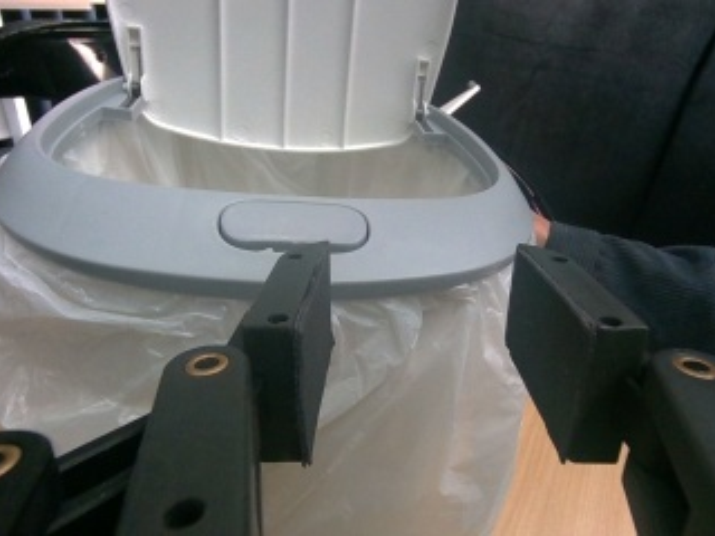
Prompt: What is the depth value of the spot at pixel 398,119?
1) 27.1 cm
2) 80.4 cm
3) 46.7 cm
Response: 1)

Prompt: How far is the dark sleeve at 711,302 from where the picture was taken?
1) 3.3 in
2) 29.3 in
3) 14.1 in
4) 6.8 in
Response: 3)

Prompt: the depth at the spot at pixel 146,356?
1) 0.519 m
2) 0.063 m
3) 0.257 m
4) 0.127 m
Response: 4)

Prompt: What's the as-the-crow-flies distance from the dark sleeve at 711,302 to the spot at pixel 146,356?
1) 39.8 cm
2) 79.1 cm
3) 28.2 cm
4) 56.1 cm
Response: 1)

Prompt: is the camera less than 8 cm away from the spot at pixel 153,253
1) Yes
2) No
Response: 2)

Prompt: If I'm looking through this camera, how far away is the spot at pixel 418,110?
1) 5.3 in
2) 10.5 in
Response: 2)

